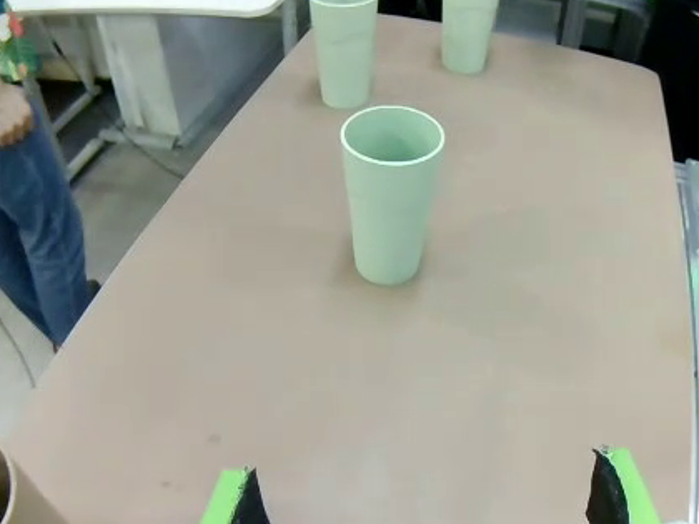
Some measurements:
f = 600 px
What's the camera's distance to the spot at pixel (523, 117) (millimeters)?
811
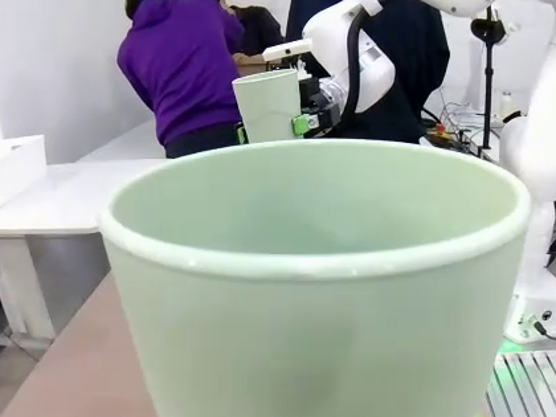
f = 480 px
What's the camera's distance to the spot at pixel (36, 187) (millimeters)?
1423
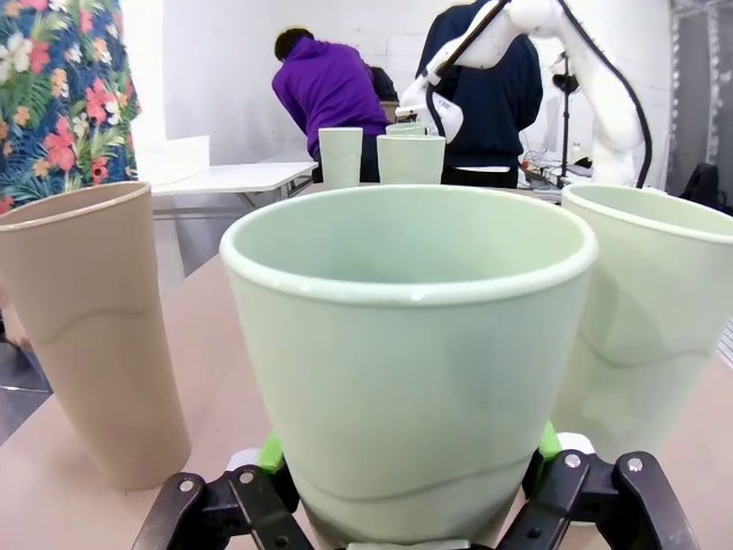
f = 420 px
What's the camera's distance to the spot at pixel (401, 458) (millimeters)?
71
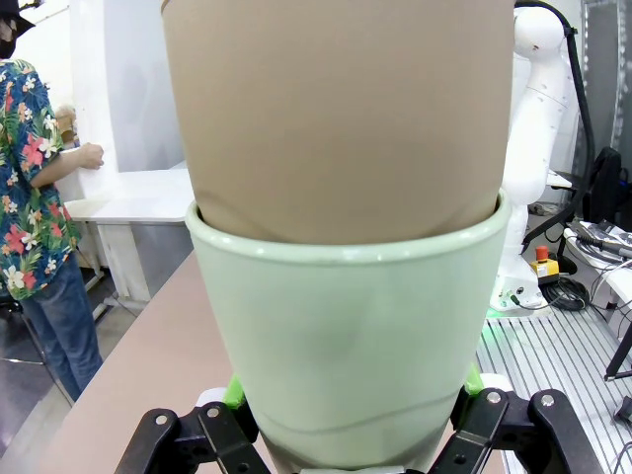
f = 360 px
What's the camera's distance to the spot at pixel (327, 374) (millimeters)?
73
